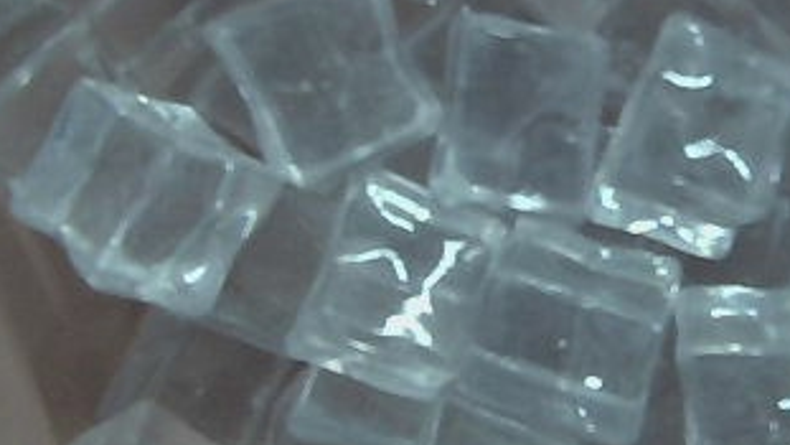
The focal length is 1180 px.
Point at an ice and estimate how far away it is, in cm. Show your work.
Pixel: (689, 166)
Edge pixels: (662, 242), (741, 44)
Span in pixels = √((741 − 662)² + (242 − 44)²) = 213 px
True span ≈ 2.7 cm
Distance = focal length × true span / span in pixels = 1180 × 2.7 / 213 = 15.0 cm
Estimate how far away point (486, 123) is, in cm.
15.1
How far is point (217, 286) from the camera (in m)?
0.152
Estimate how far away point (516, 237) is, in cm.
15.2
